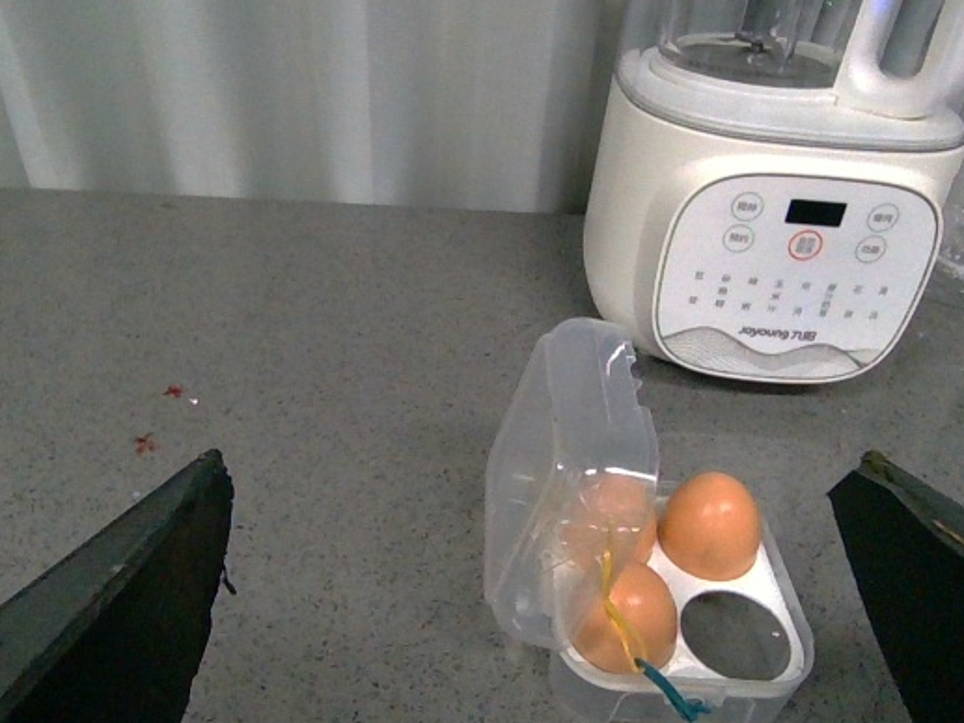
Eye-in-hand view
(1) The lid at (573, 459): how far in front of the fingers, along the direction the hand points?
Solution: 4.0 inches
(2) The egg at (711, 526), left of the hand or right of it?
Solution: Right
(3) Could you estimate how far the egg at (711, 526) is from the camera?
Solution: 12.2 inches
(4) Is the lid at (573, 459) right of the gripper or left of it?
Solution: Right
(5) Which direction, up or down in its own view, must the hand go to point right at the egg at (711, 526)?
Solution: Down
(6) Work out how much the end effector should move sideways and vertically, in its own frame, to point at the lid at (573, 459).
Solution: Right: 1.0 inches; down: 3.3 inches
